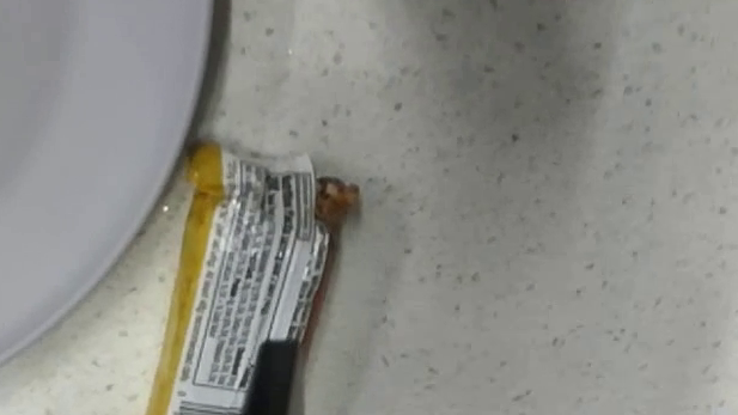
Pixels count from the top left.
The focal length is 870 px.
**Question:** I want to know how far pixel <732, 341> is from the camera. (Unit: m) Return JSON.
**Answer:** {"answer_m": 0.335}

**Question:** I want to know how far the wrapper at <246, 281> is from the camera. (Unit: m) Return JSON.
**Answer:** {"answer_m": 0.245}

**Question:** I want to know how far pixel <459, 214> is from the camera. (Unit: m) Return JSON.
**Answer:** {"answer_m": 0.284}

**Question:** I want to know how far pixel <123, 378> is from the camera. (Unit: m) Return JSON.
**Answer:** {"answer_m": 0.276}

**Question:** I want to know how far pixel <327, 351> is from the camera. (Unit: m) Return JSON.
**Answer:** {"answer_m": 0.291}

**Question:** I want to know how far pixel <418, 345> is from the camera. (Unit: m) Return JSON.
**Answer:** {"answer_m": 0.299}

